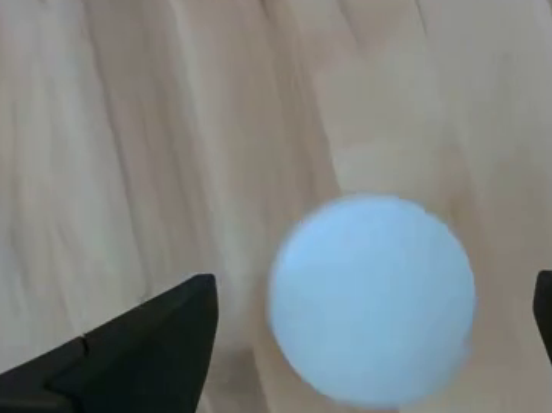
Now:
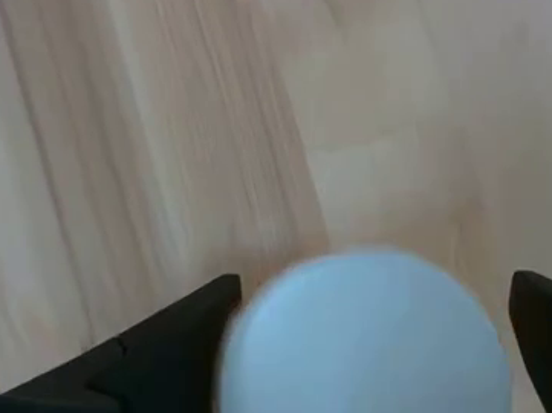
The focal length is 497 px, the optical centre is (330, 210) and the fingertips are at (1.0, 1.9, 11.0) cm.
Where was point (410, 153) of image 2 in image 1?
[416, 152]
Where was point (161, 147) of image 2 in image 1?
[212, 140]
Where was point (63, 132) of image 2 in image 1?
[135, 129]
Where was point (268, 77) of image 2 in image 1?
[301, 86]
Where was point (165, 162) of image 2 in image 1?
[215, 152]
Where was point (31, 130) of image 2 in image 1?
[110, 128]
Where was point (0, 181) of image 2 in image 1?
[82, 168]
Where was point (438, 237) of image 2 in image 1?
[440, 218]
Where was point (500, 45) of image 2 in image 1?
[490, 69]
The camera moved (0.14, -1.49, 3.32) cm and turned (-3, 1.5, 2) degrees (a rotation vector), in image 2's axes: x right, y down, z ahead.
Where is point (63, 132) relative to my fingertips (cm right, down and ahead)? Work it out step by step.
In image 1: (135, 129)
Lens distortion: small
Without the rotation = (135, 129) rotated by (3, -1.5, -2) degrees = (115, 108)
Parallax in x = 115 − 63 = 52 px
Pixels from centre = 115 − 330 = -215 px
Depth = (focal length × move right − pixels from centre × move ahead) / parallax = (497 × 0.14 − (-215) × 3.32) / 52 = (69.58 − (-713.8)) / 52 = 783.38 / 52 = 15.1 cm
Right of the camera = (x − centre x) × depth / focal length = (63 − 330) × 15.1 / 497 = -8.1 cm
Down from the camera = (y − centre y) × depth / focal length = (132 − 210) × 15.1 / 497 = -2.4 cm
Offset = (right, down, depth) − fingertips = (-8.1, -2.4, 15.1) − (1.0, 1.9, 11.0) = (-9.1, -4.3, 4.1) cm
Between the fingers? no
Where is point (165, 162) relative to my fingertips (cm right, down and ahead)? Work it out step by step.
In image 1: (215, 152)
Lens distortion: small
Without the rotation = (215, 152) rotated by (3, -1.5, -2) degrees = (198, 129)
Parallax in x = 198 − 165 = 33 px
Pixels from centre = 198 − 330 = -132 px
Depth = (focal length × move right − pixels from centre × move ahead) / parallax = (497 × 0.14 − (-132) × 3.32) / 33 = (69.58 − (-438.24)) / 33 = 507.82 / 33 = 15.4 cm
Right of the camera = (x − centre x) × depth / focal length = (165 − 330) × 15.4 / 497 = -5.1 cm
Down from the camera = (y − centre y) × depth / focal length = (162 − 210) × 15.4 / 497 = -1.5 cm
Offset = (right, down, depth) − fingertips = (-5.1, -1.5, 15.4) − (1.0, 1.9, 11.0) = (-6.1, -3.4, 4.4) cm
Between the fingers? no
